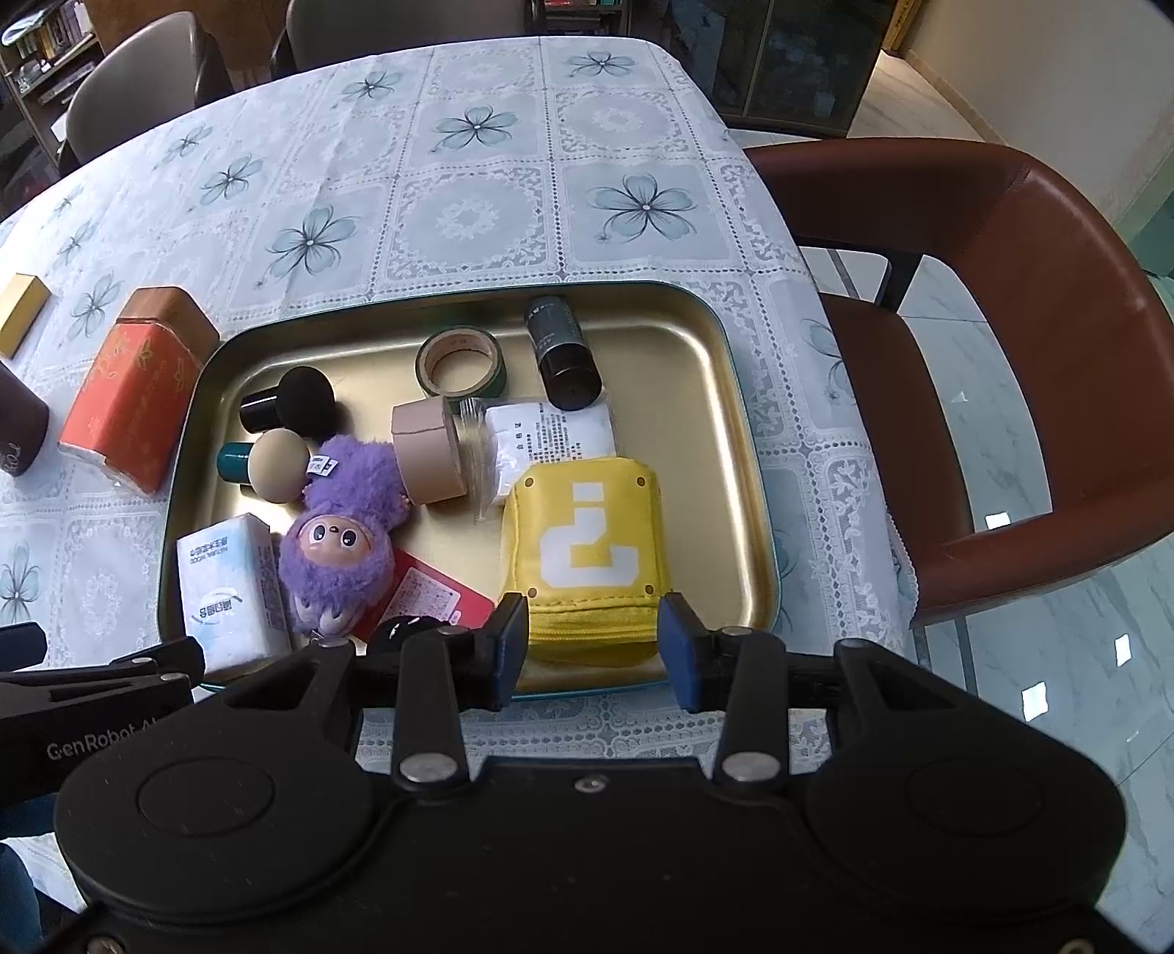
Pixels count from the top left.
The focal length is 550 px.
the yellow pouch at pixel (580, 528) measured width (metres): 0.057
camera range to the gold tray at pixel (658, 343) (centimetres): 30.6
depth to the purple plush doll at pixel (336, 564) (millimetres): 218
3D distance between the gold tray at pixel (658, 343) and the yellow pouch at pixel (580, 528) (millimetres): 152
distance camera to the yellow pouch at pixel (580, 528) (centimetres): 19.4
